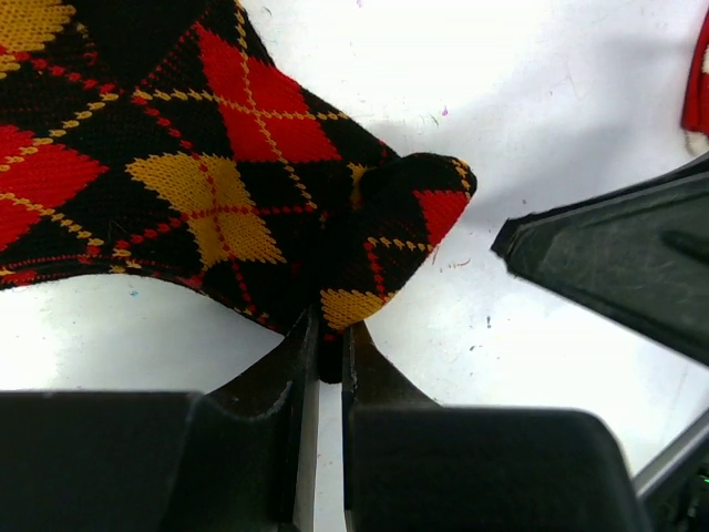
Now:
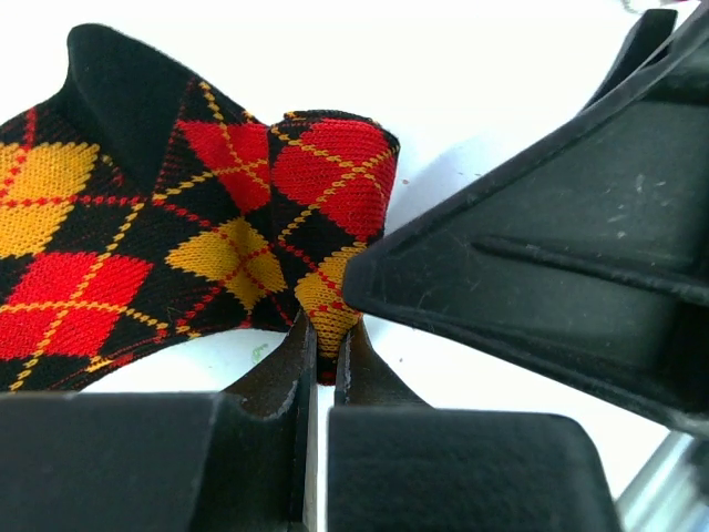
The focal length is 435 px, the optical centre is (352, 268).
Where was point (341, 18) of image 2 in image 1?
[530, 56]
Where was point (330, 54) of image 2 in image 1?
[514, 79]
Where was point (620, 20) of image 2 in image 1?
[681, 154]
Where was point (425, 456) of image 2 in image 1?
on the gripper
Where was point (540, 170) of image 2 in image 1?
out of view
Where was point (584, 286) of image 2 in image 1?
out of view
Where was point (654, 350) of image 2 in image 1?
out of view
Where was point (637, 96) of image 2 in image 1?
moved
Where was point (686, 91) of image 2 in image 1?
out of view
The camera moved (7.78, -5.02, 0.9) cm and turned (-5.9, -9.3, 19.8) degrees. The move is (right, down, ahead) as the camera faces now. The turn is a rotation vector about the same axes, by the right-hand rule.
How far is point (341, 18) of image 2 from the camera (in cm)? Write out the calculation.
Match in image 1: (530, 56)
Lens distortion: small
Without the rotation = (530, 56) rotated by (5.9, 9.3, -19.8) degrees = (527, -89)
Parallax in x = 527 - 341 = 186 px
Pixels from centre = 527 - 352 = 175 px
Depth = (focal length * move right - pixels from centre * move ahead) / parallax = (435 * 7.78 - 175 * 0.9) / 186 = (3384.3 - 157.5) / 186 = 3226.8 / 186 = 17.3 cm
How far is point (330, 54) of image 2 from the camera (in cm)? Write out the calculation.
Match in image 1: (514, 79)
Lens distortion: small
Without the rotation = (514, 79) rotated by (5.9, 9.3, -19.8) degrees = (517, -55)
Parallax in x = 517 - 330 = 187 px
Pixels from centre = 517 - 352 = 165 px
Depth = (focal length * move right - pixels from centre * move ahead) / parallax = (435 * 7.78 - 165 * 0.9) / 187 = (3384.3 - 148.5) / 187 = 3235.8 / 187 = 17.3 cm
